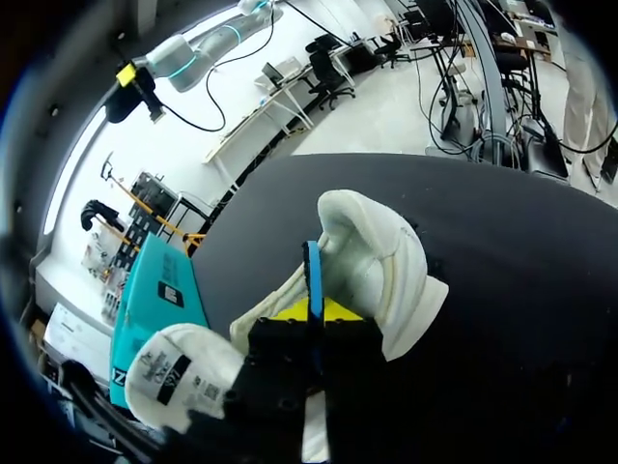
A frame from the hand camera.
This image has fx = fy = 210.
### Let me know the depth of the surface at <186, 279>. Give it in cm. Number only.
40.5

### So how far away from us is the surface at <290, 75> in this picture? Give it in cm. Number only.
275.2

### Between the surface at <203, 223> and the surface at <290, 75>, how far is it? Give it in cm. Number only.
282.8

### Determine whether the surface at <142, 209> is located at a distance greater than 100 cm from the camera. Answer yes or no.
Yes.

